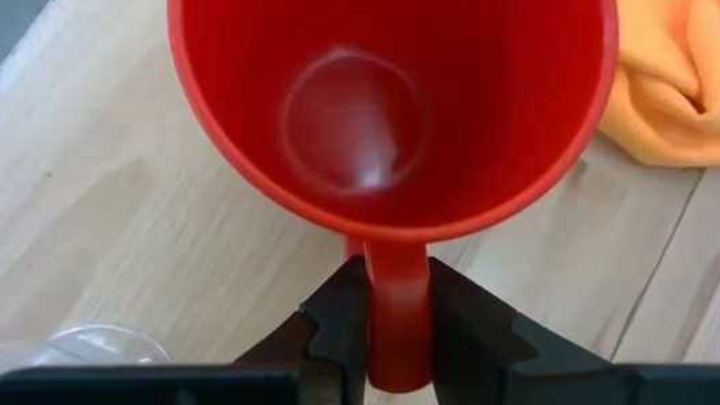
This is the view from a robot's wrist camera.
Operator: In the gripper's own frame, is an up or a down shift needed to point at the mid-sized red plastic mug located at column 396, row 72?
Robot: up
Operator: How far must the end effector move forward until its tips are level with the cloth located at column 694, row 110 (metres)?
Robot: 0.200 m
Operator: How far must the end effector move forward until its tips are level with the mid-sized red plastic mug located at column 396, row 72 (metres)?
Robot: 0.058 m
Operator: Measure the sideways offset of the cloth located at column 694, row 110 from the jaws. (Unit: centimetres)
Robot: right by 22.0 cm
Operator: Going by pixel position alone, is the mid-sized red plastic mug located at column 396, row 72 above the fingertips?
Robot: yes
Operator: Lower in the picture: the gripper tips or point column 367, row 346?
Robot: point column 367, row 346
